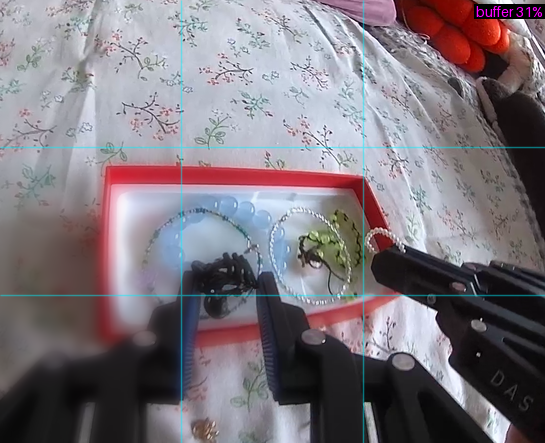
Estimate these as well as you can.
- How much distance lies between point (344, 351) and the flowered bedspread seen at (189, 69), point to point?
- 11.3 inches
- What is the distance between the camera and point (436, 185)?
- 13.9 inches
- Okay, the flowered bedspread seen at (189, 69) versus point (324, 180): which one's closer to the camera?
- point (324, 180)
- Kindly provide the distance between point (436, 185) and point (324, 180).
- 9.2 inches
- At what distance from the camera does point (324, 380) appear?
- 2.6 inches
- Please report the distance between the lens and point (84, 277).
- 6.1 inches
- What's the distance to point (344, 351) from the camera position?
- 3.0 inches
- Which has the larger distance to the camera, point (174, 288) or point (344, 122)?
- point (344, 122)
